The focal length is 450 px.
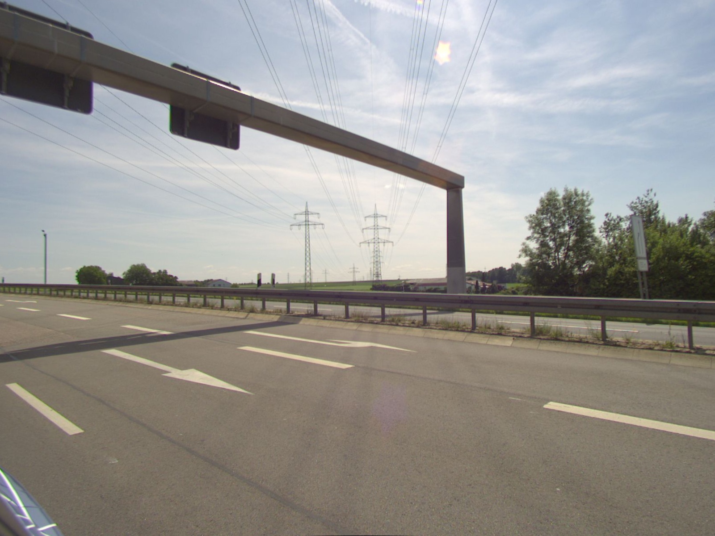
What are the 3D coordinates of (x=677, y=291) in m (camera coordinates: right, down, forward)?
(21.79, 1.58, 29.97)

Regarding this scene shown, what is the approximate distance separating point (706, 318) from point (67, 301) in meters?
29.6

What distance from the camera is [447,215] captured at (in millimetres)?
22538

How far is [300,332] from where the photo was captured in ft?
36.1

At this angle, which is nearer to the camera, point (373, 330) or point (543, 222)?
point (373, 330)

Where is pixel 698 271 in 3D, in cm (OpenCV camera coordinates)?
(2302, 23, 2971)

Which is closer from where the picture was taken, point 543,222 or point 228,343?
point 228,343

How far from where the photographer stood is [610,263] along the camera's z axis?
3334 cm

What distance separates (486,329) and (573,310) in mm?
1873

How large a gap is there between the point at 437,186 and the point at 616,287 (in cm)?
1877

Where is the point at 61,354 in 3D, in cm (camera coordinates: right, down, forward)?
(-560, 159, 856)

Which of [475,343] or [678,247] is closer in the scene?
[475,343]

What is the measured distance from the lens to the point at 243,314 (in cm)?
1478

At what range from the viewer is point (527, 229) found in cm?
3819

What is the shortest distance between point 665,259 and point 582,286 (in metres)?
5.78

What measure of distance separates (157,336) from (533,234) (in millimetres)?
33177

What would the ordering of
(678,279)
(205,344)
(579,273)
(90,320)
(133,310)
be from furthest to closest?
(579,273), (678,279), (133,310), (90,320), (205,344)

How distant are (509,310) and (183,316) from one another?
11.6 meters

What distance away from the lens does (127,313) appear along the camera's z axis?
1800cm

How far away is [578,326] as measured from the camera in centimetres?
1352

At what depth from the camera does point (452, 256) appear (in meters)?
22.3

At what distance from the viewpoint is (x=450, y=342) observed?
9035 millimetres

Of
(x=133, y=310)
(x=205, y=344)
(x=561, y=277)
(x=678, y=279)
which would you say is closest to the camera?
(x=205, y=344)
